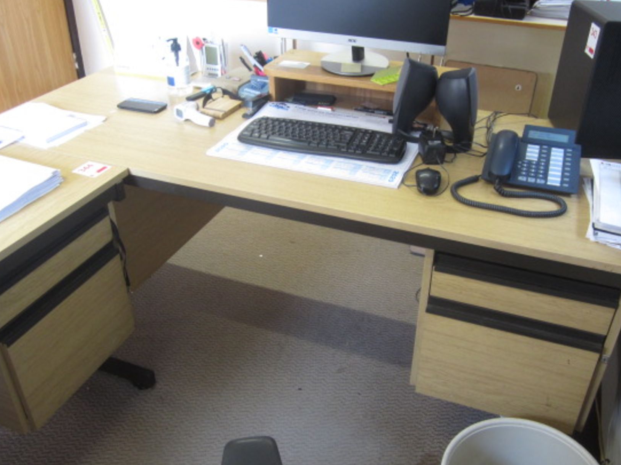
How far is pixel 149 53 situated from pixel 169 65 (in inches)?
8.3

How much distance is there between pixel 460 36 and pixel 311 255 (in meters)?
1.22

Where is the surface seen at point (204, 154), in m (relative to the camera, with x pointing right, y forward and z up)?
(-0.28, 1.49, 0.21)

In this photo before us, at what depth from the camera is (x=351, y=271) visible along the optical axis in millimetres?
2357

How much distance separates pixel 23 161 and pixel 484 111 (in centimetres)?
135

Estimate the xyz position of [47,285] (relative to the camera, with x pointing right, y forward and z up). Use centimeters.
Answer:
(-63, 135, -13)

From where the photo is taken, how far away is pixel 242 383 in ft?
5.97

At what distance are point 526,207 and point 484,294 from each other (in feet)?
0.72

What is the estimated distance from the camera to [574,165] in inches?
52.4

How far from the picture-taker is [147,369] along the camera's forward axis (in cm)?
180

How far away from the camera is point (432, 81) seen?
149 centimetres

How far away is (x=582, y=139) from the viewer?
57.8 inches

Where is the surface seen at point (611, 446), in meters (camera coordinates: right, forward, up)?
(0.75, 1.38, -0.53)

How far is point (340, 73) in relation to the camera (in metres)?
1.69

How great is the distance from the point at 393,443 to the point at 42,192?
1163 millimetres

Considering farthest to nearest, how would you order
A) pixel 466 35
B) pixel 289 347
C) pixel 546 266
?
1. pixel 466 35
2. pixel 289 347
3. pixel 546 266

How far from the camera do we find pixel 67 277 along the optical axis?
1423 millimetres

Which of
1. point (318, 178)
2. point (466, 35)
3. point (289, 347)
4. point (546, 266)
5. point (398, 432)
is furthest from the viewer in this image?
point (466, 35)

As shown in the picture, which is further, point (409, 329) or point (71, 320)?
point (409, 329)

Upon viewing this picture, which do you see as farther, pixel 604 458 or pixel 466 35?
pixel 466 35

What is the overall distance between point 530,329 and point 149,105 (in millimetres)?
1280

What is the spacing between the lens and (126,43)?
210 centimetres

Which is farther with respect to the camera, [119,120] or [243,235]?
[243,235]
